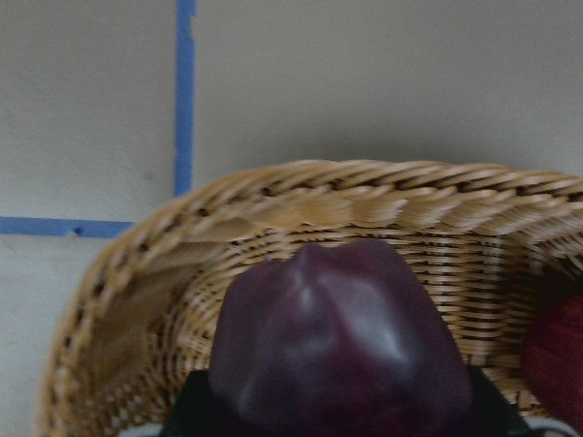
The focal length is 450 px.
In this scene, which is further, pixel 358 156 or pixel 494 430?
pixel 358 156

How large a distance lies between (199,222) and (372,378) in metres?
0.089

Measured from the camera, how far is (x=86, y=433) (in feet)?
0.685

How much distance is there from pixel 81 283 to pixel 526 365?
0.225 m

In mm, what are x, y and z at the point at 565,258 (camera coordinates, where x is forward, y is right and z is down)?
(254, 156, 23)

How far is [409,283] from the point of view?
174 mm

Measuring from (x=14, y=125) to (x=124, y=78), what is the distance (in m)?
0.065

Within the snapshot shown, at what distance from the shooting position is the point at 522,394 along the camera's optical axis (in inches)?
10.38

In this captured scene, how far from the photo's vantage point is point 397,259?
0.181 meters

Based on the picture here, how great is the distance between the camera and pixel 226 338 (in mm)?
170

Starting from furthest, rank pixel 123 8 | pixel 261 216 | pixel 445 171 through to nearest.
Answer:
pixel 123 8 > pixel 261 216 > pixel 445 171

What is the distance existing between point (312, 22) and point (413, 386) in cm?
18.7

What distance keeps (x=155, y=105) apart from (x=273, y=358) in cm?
15.6

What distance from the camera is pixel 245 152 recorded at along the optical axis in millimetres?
251

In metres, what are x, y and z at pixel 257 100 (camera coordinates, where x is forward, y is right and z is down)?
(0.247, -0.019, -0.065)

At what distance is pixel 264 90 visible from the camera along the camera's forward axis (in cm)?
24.7

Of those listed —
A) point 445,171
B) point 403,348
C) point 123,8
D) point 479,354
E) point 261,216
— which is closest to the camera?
point 403,348

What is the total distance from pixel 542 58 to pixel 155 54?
213mm

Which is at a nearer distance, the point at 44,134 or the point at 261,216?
the point at 261,216

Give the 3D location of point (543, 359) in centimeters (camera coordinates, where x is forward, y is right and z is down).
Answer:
(22.7, 12.8, 7.2)

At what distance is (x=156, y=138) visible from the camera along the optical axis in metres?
0.248

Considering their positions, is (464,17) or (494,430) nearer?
(494,430)

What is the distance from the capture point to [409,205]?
0.700 ft
